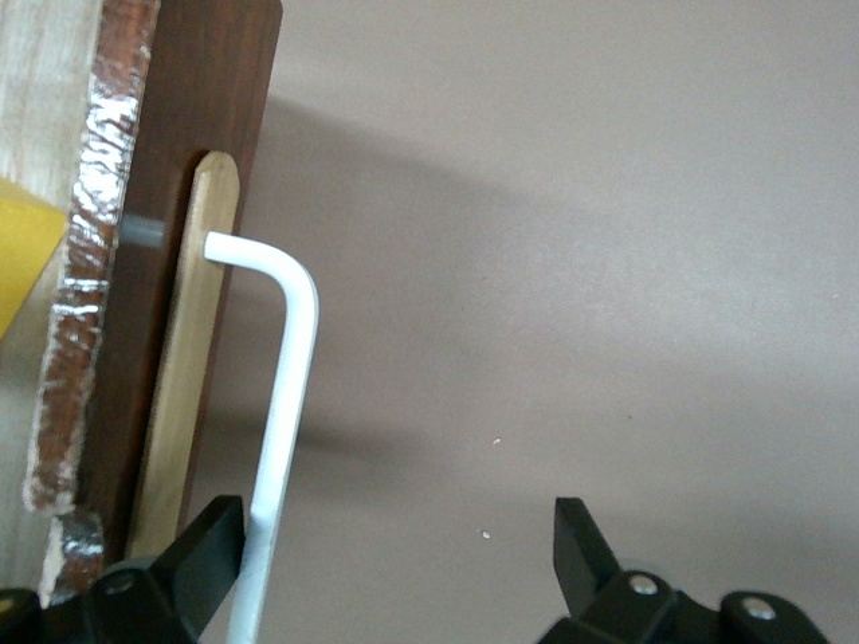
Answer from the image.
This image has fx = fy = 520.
sideways move to the white handle - left by 1.7 inches
vertical aim offset for the white handle, gripper frame - up by 3.4 inches
the white handle camera depth - 5.4 inches
